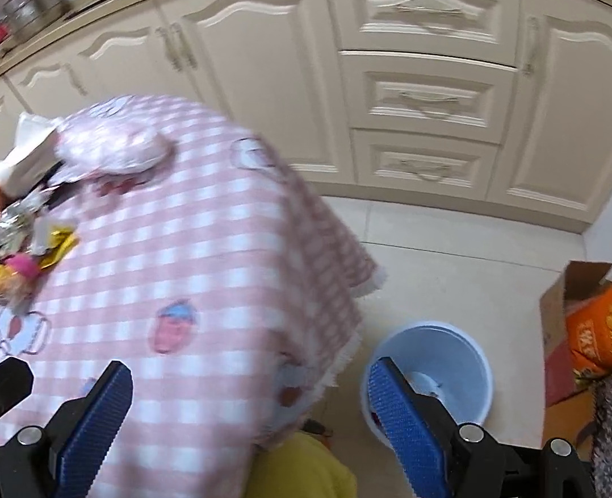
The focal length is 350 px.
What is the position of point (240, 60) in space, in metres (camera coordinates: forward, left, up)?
(0.771, 0.145, 0.470)

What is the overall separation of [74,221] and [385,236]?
0.911 metres

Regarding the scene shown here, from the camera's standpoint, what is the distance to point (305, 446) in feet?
1.108

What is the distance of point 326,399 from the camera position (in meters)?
0.814

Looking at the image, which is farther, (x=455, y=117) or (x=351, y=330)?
(x=455, y=117)

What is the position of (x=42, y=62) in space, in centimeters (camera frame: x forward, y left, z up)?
(79.8, 83.9, 65.4)

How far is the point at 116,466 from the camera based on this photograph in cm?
13.6

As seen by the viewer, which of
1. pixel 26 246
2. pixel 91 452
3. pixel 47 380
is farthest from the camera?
pixel 26 246

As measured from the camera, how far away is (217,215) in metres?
0.221

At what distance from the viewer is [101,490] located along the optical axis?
128 millimetres

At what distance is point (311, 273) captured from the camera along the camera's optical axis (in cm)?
30.6

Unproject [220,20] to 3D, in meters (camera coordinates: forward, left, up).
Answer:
(0.675, 0.175, 0.538)

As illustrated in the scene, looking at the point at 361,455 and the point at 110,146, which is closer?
the point at 110,146

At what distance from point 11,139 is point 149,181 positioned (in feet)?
4.151

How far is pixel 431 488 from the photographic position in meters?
0.066

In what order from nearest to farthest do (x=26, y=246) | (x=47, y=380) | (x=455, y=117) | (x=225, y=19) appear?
(x=47, y=380) < (x=26, y=246) < (x=225, y=19) < (x=455, y=117)

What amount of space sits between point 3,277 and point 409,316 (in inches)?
34.91

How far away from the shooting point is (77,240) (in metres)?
0.237

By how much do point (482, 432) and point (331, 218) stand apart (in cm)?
33.8

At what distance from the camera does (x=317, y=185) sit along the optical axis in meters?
1.122

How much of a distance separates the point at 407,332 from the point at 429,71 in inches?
21.97
